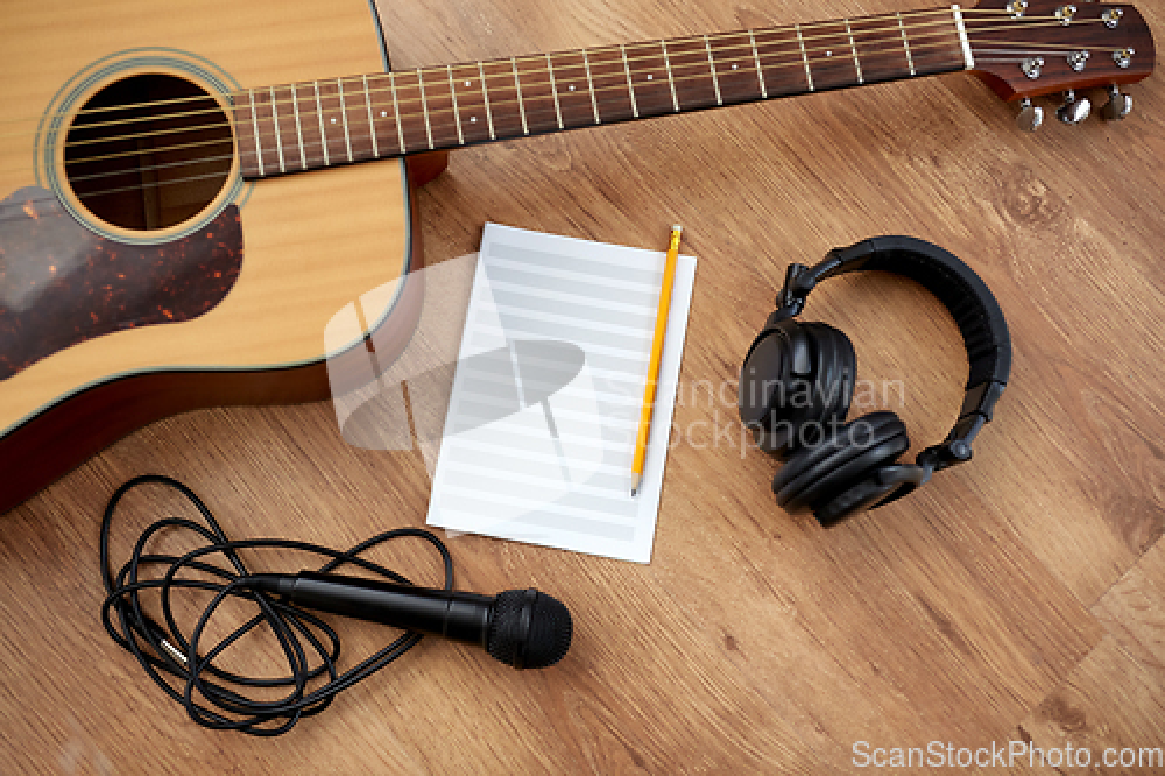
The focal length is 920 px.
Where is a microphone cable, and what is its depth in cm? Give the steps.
Location: (231, 583)
Edges: (106, 583), (390, 662)
Apparent span = √((390 − 106)² + (662 − 583)²) = 295 px
True span ≈ 19.6 cm
Distance from the camera = focal length × true span ÷ apparent span = 920 × 19.6 ÷ 295 = 61.1 cm
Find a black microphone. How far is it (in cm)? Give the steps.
Location: (439, 614)
Edges: (245, 579), (569, 637)
Apparent span = √((569 − 245)² + (637 − 579)²) = 329 px
True span ≈ 20.7 cm
Distance from the camera = focal length × true span ÷ apparent span = 920 × 20.7 ÷ 329 = 57.9 cm
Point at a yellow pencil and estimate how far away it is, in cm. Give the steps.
Location: (655, 357)
Edges: (632, 495), (676, 224)
Apparent span = √((676 − 632)² + (495 − 224)²) = 275 px
True span ≈ 19.0 cm
Distance from the camera = focal length × true span ÷ apparent span = 920 × 19.0 ÷ 275 = 63.6 cm
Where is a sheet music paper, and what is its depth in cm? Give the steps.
Location: (560, 394)
Edges: (537, 544), (583, 241)
Apparent span = √((583 − 537)² + (544 − 241)²) = 306 px
True span ≈ 21.5 cm
Distance from the camera = focal length × true span ÷ apparent span = 920 × 21.5 ÷ 306 = 64.6 cm
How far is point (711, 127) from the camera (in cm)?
67.8
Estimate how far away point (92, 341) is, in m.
0.559
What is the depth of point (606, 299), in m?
0.658
